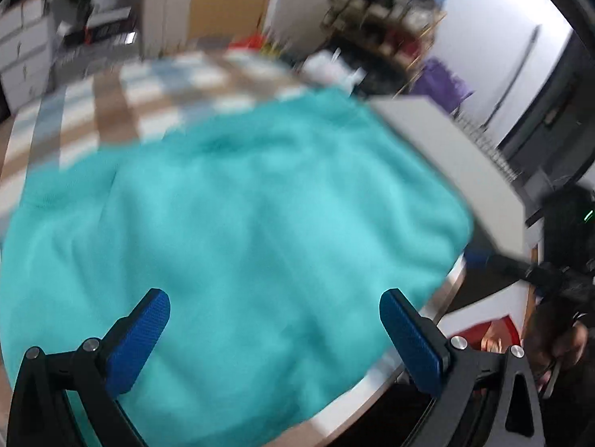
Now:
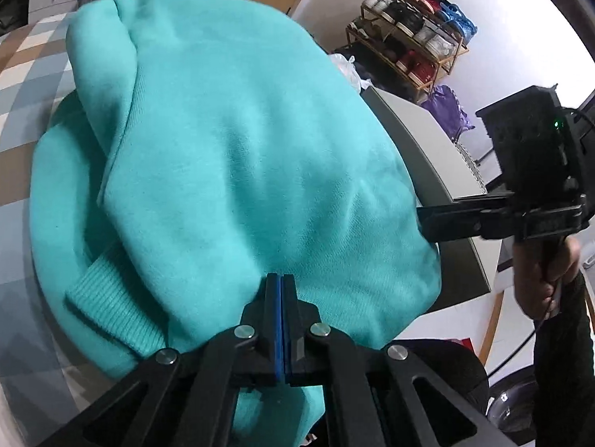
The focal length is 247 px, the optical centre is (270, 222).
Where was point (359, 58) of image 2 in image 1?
[344, 47]
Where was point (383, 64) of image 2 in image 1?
[367, 52]
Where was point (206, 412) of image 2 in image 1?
on the gripper
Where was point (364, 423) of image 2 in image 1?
on the gripper
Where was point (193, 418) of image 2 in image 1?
on the gripper
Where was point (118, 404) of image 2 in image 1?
on the gripper
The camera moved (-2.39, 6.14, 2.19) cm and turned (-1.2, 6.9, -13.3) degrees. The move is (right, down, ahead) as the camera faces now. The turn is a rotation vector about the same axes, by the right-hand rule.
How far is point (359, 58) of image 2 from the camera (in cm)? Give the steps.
Match in image 1: (344, 47)
Lens distortion: too large to triangulate
Depth ≈ 110.5 cm
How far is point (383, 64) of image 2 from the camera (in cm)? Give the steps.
Match in image 1: (367, 52)
Lens distortion: too large to triangulate
Depth ≈ 102.3 cm
